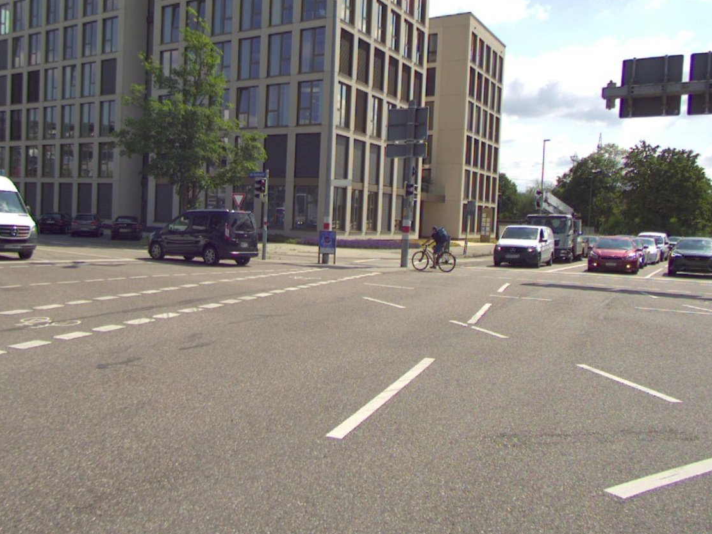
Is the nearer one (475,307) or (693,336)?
(693,336)

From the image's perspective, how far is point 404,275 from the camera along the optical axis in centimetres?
1936

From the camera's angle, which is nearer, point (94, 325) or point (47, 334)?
point (47, 334)

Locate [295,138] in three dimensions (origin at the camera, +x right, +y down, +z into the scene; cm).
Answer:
(-428, -868, 4409)

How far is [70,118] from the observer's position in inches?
2228

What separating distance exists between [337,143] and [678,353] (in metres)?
36.9

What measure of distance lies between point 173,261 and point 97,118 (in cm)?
3830

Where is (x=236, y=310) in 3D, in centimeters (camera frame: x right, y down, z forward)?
(-196, 69, 1027)

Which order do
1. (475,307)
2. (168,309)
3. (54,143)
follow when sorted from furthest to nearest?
1. (54,143)
2. (475,307)
3. (168,309)

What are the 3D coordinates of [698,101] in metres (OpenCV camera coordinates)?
(10.21, -4.85, 20.88)

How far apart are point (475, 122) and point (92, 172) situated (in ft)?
133

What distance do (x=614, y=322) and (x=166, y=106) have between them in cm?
2491

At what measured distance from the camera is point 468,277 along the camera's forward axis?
19.7 metres

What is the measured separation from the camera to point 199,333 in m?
7.99

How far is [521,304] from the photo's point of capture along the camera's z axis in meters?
12.9

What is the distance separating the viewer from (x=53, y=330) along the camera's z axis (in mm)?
7627

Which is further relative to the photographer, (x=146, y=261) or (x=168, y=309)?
(x=146, y=261)

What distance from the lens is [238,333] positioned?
8193 millimetres

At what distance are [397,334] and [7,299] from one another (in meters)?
6.72

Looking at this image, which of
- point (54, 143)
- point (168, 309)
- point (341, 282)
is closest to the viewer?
point (168, 309)

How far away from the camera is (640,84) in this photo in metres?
20.8

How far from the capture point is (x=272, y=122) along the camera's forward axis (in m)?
46.4

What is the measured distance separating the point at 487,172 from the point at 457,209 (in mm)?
9513
